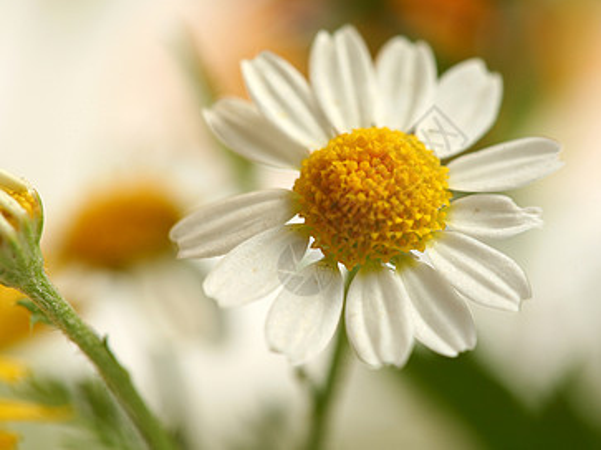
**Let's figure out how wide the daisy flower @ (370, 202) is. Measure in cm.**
2.4 cm

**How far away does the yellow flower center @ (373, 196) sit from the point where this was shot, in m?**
0.084 m

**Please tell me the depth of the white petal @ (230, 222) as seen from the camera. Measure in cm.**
8.1 cm

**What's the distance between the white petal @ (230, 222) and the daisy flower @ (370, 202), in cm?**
0.9 cm

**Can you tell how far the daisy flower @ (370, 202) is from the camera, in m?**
0.084 m

